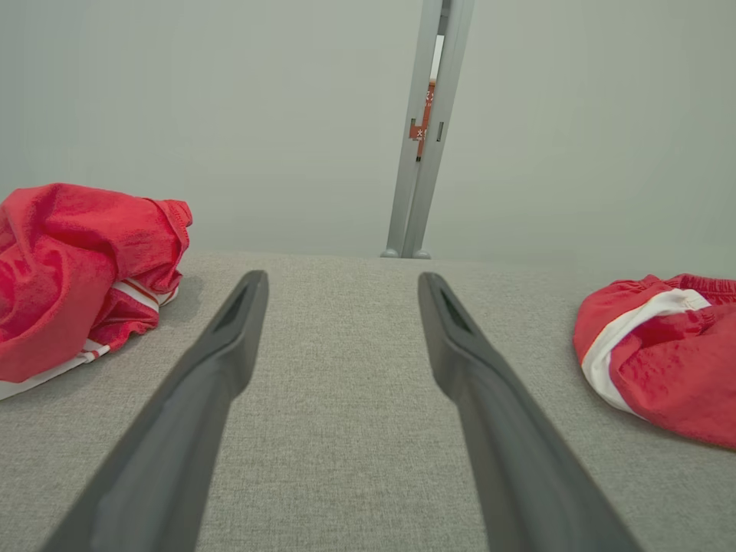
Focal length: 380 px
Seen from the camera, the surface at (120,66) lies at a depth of 0.552 m.
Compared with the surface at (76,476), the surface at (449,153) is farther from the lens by 0.516 m.
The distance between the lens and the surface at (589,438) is 0.261 m.
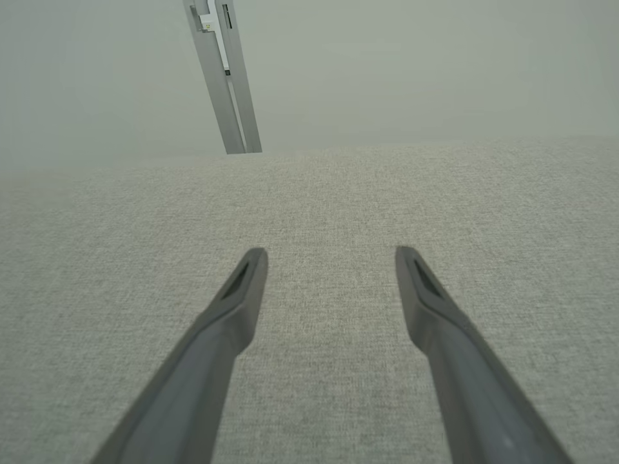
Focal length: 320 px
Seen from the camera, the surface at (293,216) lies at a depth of 0.229 m.
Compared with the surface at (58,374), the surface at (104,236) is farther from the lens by 0.084 m.
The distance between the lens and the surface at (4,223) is 0.269 m.
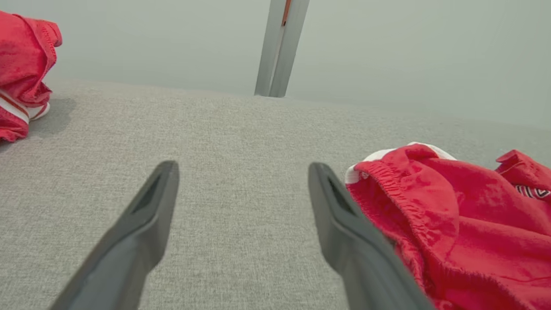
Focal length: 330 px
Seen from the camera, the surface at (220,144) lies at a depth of 0.314 m.
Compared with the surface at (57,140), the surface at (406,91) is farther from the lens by 0.564 m.
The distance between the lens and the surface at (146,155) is 0.276 m.
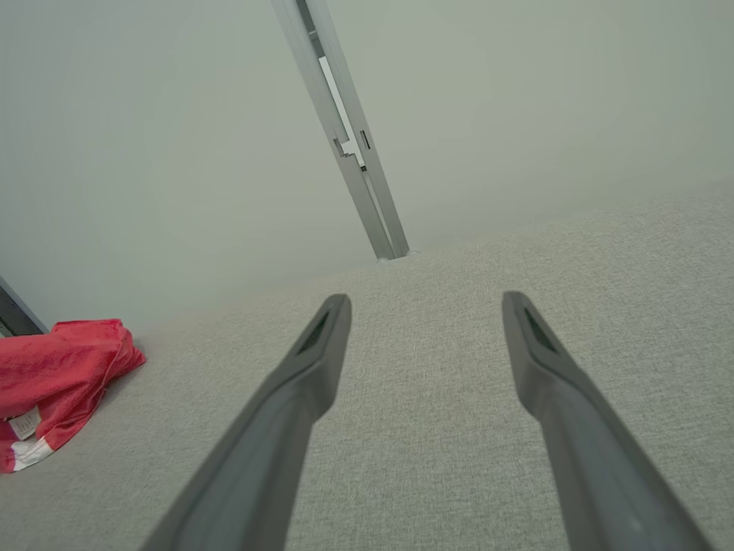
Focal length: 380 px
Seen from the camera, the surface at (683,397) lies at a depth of 0.191 m.
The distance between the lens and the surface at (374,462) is 0.237 m.
